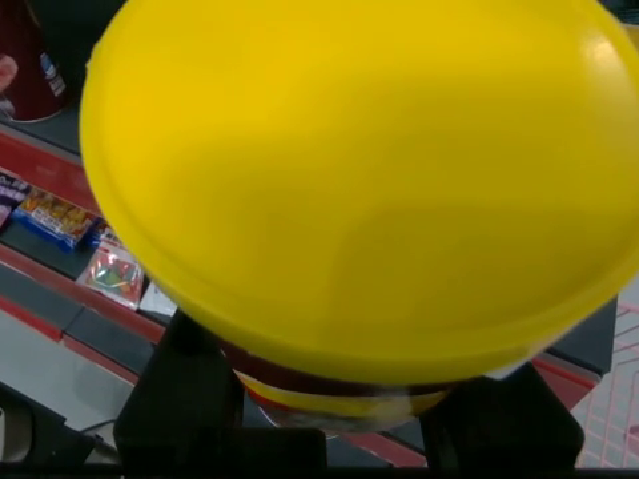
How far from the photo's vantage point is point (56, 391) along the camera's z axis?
3.623 ft

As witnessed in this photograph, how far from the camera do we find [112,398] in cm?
109.6

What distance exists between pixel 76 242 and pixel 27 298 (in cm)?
54.0

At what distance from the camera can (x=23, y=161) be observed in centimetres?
36.2

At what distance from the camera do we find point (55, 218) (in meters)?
0.773

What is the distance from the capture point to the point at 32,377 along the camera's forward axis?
1119 mm

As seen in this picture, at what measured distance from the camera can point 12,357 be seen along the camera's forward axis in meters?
1.136

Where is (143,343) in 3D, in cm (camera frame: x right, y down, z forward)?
(-45.4, 27.0, 109.6)

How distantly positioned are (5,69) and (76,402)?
102.9 centimetres

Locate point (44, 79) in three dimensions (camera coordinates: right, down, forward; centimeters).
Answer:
(-23.1, -13.5, 35.1)

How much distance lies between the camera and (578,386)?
0.282 m

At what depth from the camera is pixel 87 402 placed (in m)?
1.093

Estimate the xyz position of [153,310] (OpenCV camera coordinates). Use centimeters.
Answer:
(-27.8, 12.0, 71.5)

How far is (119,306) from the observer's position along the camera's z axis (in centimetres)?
72.8

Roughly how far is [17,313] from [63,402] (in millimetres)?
275
